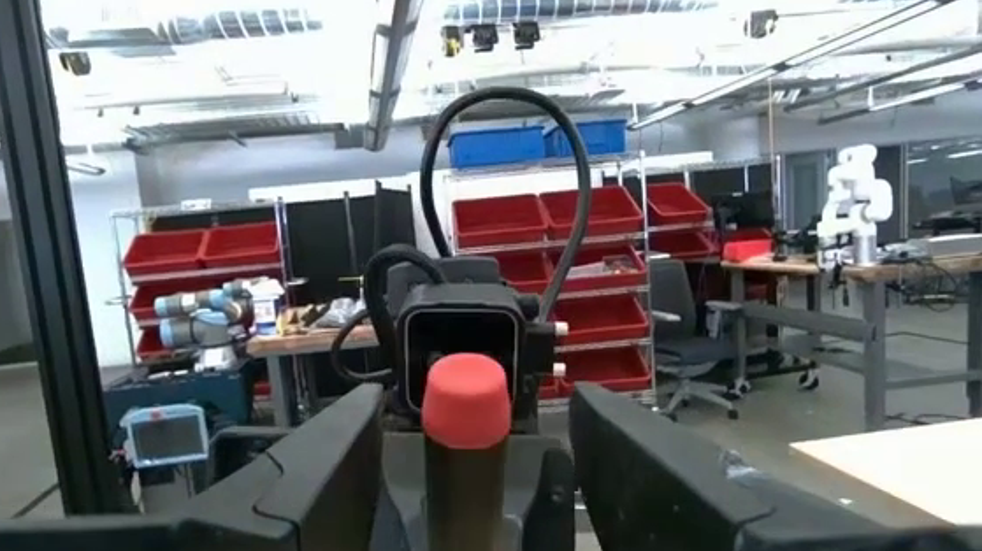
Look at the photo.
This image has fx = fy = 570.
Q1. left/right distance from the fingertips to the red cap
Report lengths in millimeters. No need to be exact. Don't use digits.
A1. left three millimetres

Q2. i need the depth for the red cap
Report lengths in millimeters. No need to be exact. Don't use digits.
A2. one hundred millimetres

